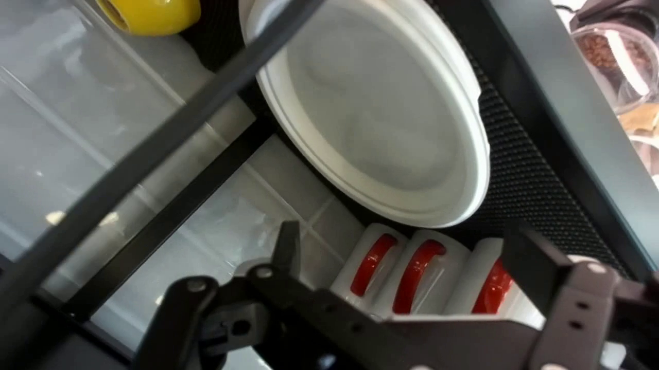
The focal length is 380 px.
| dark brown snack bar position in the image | not in frame |
